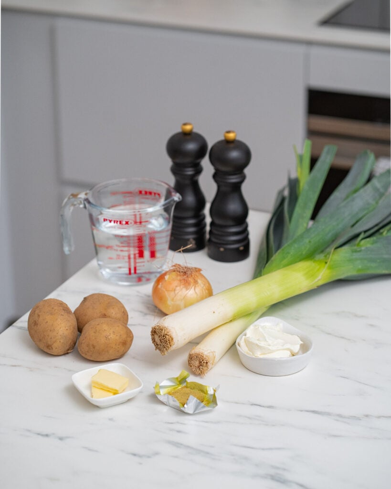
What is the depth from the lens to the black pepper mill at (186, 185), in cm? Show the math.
Edge pixels: (186, 122), (186, 252)
True size across the line of sight ≈ 26.3 cm
Size in pixels = 252 − 122 = 130 px
Focal length ≈ 630 px
Distance from the camera = focal length × true size / size in pixels = 630 × 26.3 / 130 = 127.5 cm
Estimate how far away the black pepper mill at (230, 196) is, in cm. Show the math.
Edge pixels: (229, 131), (228, 262)
True size across the line of sight ≈ 25.9 cm
Size in pixels = √((229 − 228)² + (262 − 131)²) = 131 px
Distance from the camera = focal length × true size / size in pixels = 630 × 25.9 / 131 = 124.6 cm
